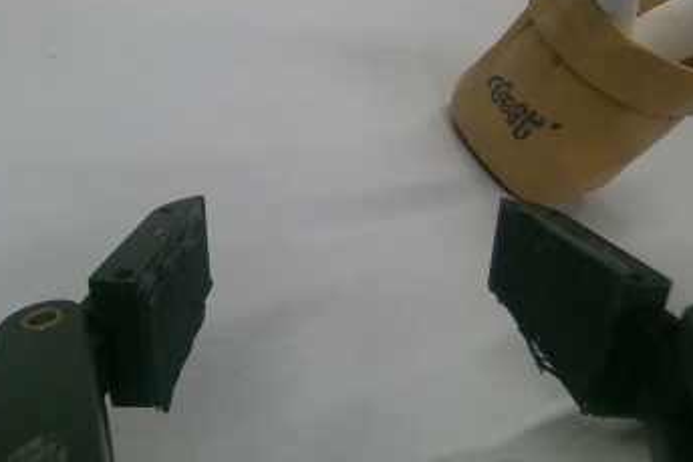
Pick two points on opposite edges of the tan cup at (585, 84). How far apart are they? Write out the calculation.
Physical size ≈ 7.2 cm
Edge pixels: (520, 18), (648, 147)
Size in the image = √((648 − 520)² + (147 − 18)²) = 182 px
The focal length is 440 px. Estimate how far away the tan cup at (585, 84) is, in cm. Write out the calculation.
Distance = focal length × physical size ÷ size in the image = 440 × 7.2 ÷ 182 = 17.4 cm
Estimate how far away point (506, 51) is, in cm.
18.6
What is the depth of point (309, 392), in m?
0.12
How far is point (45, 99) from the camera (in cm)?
16.3
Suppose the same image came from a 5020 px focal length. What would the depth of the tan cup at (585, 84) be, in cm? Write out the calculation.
Distance = focal length × physical size ÷ size in the image = 5020 × 7.2 ÷ 182 = 198.6 cm
